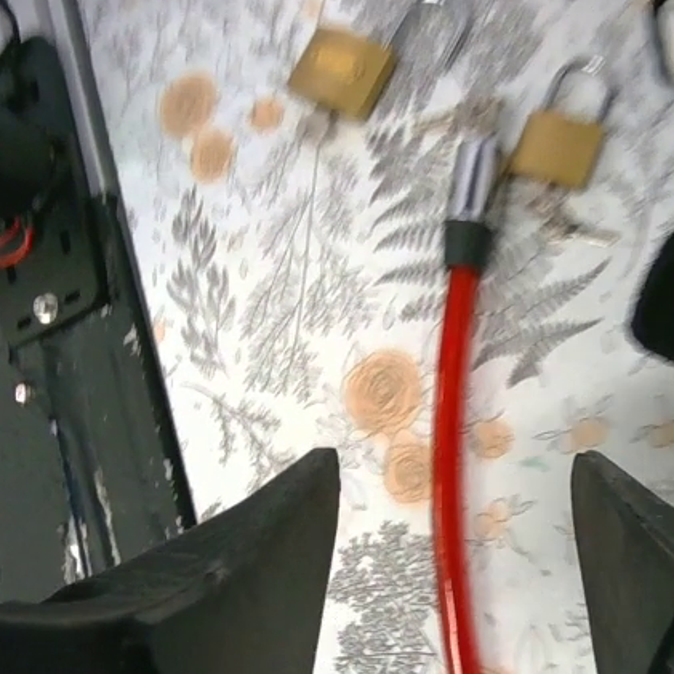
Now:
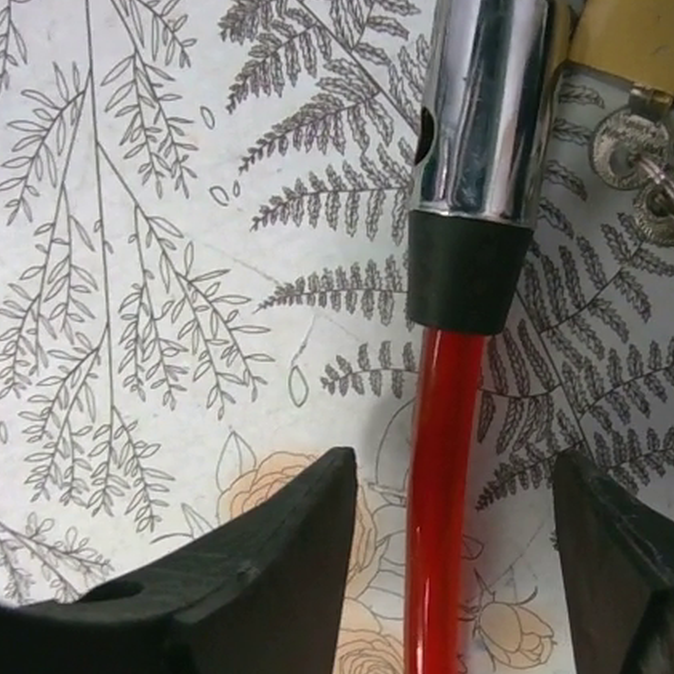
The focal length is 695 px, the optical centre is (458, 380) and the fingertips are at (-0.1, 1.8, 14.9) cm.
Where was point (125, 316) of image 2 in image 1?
[310, 294]
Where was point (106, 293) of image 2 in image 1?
[302, 285]
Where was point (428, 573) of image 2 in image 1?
[445, 405]
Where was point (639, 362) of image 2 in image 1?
[542, 294]
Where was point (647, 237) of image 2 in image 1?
[545, 240]
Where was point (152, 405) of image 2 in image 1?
[316, 336]
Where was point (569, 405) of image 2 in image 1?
[512, 317]
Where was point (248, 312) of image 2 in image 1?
[367, 288]
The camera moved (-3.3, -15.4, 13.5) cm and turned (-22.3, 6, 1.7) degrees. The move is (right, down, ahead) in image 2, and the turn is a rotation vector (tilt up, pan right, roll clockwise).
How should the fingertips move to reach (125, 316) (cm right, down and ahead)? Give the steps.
Match in image 1: (310, 294)
Lens distortion: small
Corrected for the turn = (310, 294) rotated by (22.3, -6, -1.7) degrees = (197, -12)
Parallax in y = -12 - 316 = -328 px
Pixels from centre = -12 - 380 = -392 px
Depth = (focal length * move down - pixels from centre * move ahead) / parallax = (695 * (-15.4) - (-392) * 13.5) / (-328) = (-10703 - (-5292)) / (-328) = -5411 / (-328) = 16.5 cm
Right of the camera = (x - centre x) * depth / focal length = (125 - 458) * 16.5 / 695 = -7.9 cm
Down from the camera = (y - centre y) * depth / focal length = (316 - 380) * 16.5 / 695 = -1.5 cm
Offset = (right, down, depth) - fingertips = (-7.9, -1.5, 16.5) - (-0.1, 1.8, 14.9) = (-7.8, -3.3, 1.6) cm
Between the fingers? no
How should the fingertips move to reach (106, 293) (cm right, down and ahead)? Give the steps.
Match in image 1: (302, 285)
Lens distortion: small
Corrected for the turn = (302, 285) rotated by (22.3, -6, -1.7) degrees = (185, -25)
Parallax in y = -25 - 293 = -318 px
Pixels from centre = -25 - 380 = -405 px
Depth = (focal length * move down - pixels from centre * move ahead) / parallax = (695 * (-15.4) - (-405) * 13.5) / (-318) = (-10703 - (-5467.5)) / (-318) = -5235.5 / (-318) = 16.5 cm
Right of the camera = (x - centre x) * depth / focal length = (106 - 458) * 16.5 / 695 = -8.4 cm
Down from the camera = (y - centre y) * depth / focal length = (293 - 380) * 16.5 / 695 = -2.1 cm
Offset = (right, down, depth) - fingertips = (-8.4, -2.1, 16.5) - (-0.1, 1.8, 14.9) = (-8.3, -3.9, 1.6) cm
Between the fingers? no
